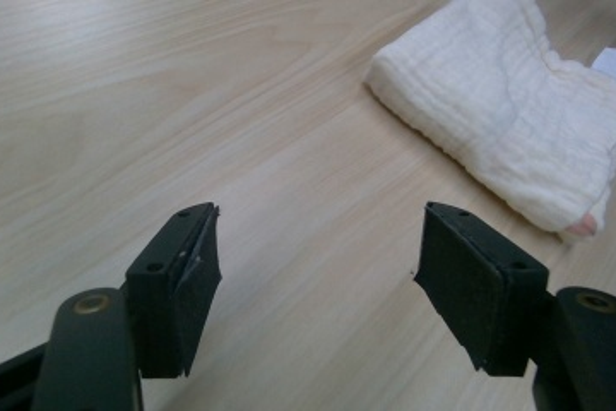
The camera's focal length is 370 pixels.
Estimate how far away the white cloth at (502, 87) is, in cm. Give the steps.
Actual size ~ 13.8 cm
Opposite edges: (421, 22), (612, 175)
Apparent size = sqrt((612 - 421)**2 + (175 - 22)**2) = 245 px
Depth = focal length * actual size / apparent size = 370 * 13.8 / 245 = 20.8 cm
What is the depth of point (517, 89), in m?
0.23
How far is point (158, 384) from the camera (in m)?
0.12
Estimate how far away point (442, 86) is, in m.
0.20
